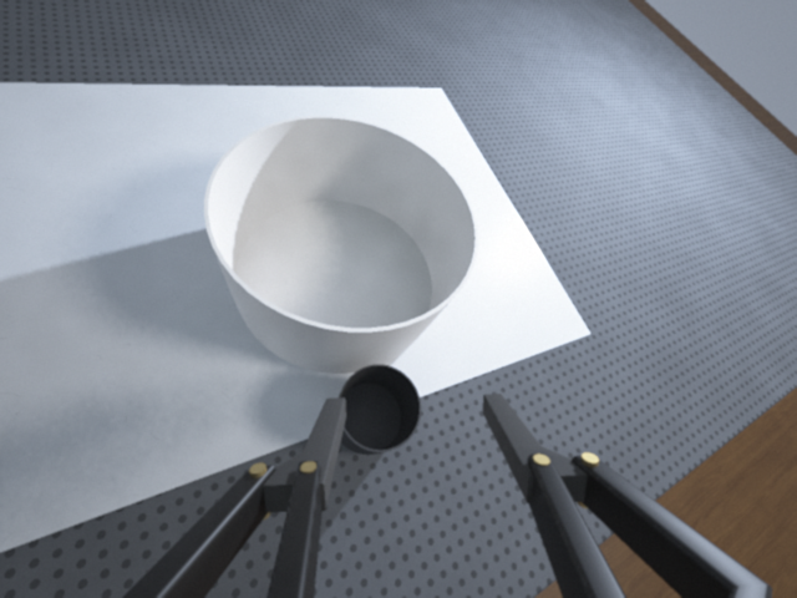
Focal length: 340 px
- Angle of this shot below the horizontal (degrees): 59
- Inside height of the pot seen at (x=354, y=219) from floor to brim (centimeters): 9
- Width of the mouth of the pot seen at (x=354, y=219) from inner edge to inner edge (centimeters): 17
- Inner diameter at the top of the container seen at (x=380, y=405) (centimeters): 5
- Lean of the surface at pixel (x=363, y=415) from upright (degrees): 90
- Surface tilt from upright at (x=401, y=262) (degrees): 90
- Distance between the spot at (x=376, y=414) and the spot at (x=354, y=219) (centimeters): 18
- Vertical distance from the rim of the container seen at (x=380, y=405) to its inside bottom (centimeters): 4
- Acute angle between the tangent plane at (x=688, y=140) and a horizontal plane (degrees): 0
